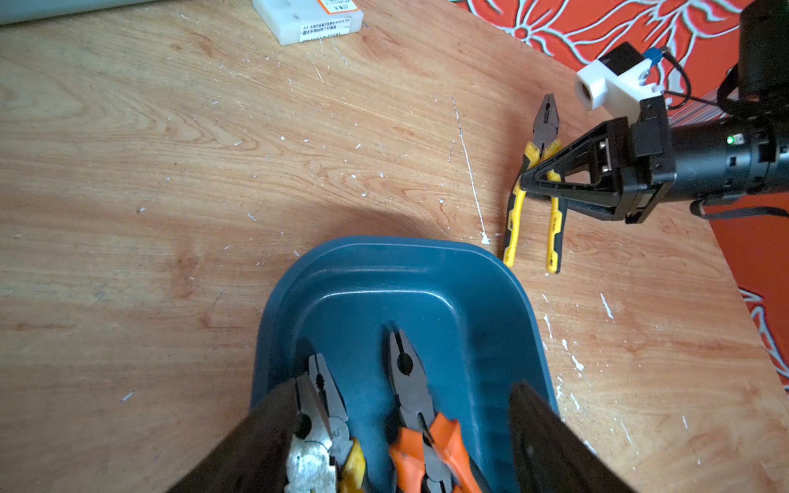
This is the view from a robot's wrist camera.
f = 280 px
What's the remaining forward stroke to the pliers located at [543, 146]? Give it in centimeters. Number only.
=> 23.4
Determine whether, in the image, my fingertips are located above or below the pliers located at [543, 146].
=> below
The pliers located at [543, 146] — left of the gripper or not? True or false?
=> false
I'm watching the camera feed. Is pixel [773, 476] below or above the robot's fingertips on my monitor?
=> below
